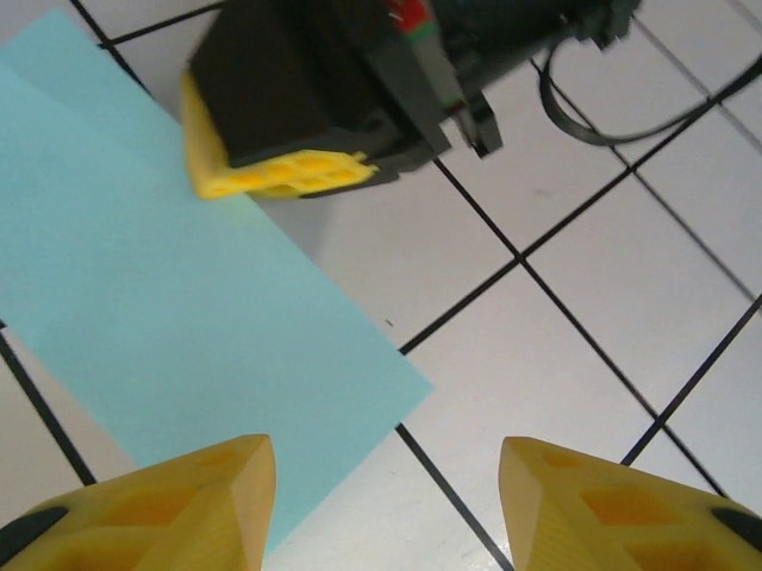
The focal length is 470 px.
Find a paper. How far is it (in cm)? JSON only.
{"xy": [168, 303], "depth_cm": 18.9}
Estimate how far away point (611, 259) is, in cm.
24.4
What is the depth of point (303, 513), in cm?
17.4
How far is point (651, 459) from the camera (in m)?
0.211
